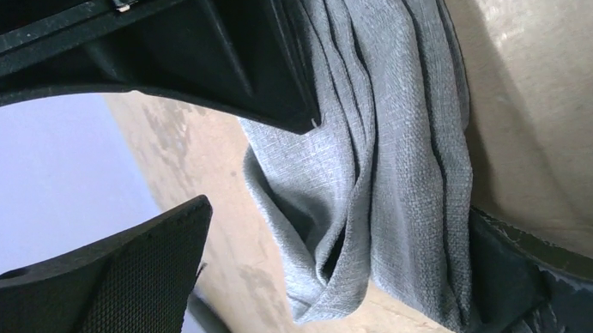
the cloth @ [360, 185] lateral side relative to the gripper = right
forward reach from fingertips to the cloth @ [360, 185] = 0.006 metres
